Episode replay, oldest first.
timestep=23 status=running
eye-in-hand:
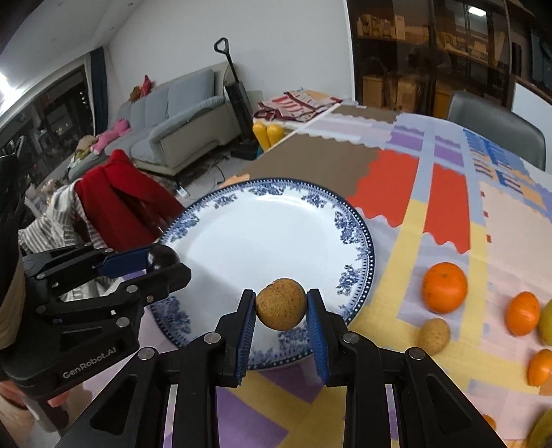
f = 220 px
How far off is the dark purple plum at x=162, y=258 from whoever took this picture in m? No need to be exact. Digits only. 0.14
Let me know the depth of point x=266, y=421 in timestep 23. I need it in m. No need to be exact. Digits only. 0.11
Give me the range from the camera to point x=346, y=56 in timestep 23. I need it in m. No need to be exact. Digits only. 1.12
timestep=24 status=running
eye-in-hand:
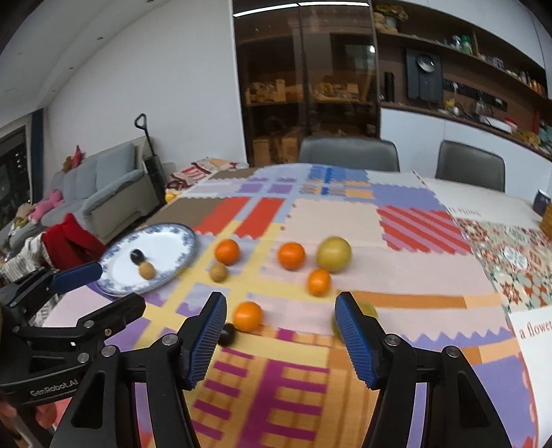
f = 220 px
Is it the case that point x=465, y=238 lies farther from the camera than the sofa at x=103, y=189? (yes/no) No
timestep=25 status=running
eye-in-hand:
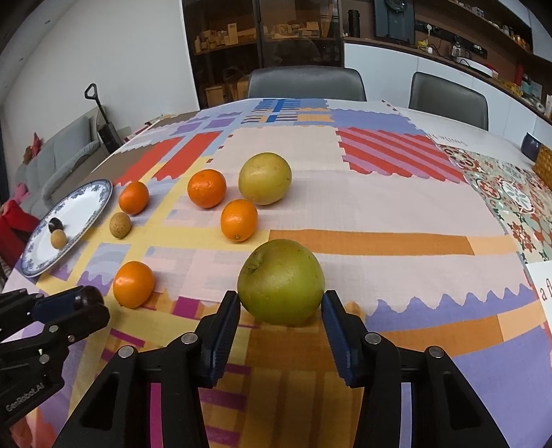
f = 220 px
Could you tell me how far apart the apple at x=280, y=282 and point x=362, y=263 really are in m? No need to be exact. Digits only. 0.08
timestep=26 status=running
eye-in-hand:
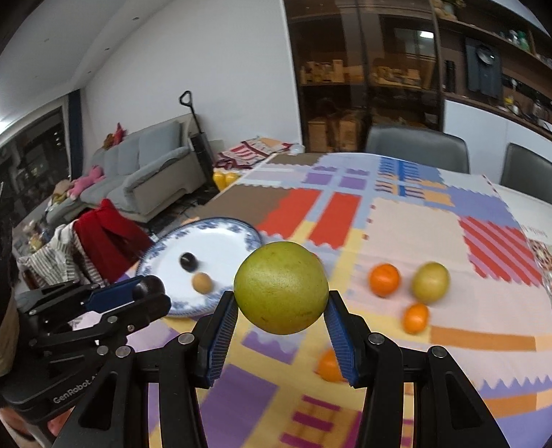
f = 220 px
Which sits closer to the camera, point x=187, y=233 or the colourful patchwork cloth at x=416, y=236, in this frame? colourful patchwork cloth at x=416, y=236
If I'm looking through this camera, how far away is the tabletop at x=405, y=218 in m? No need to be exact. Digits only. 0.36
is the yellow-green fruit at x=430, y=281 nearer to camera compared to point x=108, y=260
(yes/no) Yes
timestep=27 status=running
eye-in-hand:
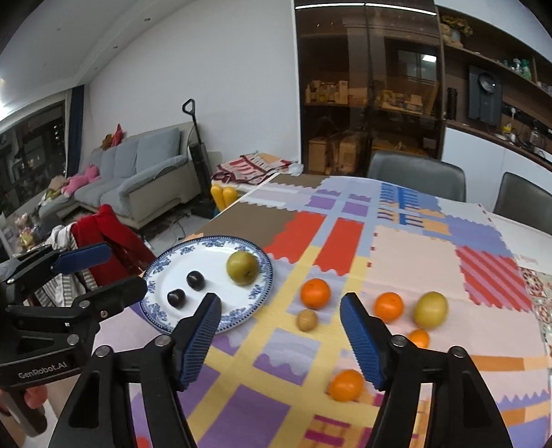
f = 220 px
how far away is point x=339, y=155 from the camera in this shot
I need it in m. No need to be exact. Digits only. 1.36
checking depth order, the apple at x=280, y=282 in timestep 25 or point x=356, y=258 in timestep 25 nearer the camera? apple at x=280, y=282 in timestep 25
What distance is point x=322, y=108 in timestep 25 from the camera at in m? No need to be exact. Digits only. 0.49
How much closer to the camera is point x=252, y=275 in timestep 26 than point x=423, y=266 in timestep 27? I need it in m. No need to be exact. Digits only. 0.22
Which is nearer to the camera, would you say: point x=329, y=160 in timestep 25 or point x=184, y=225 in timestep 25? point x=184, y=225 in timestep 25
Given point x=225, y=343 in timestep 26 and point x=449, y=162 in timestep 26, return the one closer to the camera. point x=225, y=343 in timestep 26
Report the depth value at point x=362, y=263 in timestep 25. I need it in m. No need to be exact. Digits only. 0.16
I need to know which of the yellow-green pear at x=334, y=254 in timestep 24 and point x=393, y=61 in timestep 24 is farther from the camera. point x=393, y=61 in timestep 24
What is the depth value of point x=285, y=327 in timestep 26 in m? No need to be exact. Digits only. 0.10
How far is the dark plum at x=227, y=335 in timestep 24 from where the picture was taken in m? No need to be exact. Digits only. 0.21
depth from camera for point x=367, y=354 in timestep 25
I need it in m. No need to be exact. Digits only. 0.07
